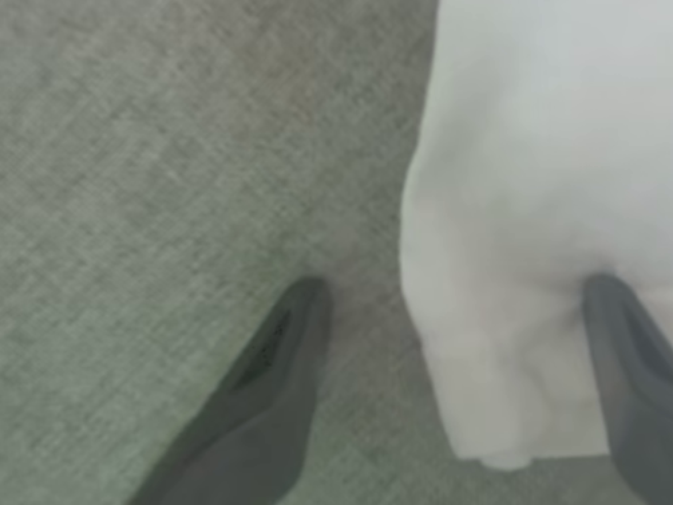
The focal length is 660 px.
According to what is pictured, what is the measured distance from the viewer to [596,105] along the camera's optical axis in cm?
8.1

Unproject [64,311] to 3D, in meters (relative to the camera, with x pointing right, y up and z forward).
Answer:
(-0.036, -0.008, 0.099)

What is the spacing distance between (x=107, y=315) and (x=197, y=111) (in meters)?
0.031

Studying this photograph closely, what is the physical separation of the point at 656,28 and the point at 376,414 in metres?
0.066

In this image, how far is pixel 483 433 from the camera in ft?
0.315

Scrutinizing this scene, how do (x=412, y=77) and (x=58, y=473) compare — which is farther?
(x=58, y=473)

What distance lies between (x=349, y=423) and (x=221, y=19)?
5.8 cm

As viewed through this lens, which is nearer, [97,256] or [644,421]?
[644,421]

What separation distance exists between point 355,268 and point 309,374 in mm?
15

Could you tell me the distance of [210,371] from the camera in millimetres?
98

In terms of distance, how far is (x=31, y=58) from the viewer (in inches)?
3.60

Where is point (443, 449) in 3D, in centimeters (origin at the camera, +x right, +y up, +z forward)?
(1.6, -3.0, 9.8)

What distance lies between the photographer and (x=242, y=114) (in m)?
0.089

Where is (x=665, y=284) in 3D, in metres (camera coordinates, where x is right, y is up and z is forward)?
(0.049, -0.005, 0.092)

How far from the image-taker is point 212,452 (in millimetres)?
77

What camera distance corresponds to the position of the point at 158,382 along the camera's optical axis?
0.327ft

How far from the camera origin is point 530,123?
8.2 cm

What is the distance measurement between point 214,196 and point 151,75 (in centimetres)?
1.7

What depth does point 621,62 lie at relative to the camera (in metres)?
0.079

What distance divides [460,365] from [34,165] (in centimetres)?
6.2
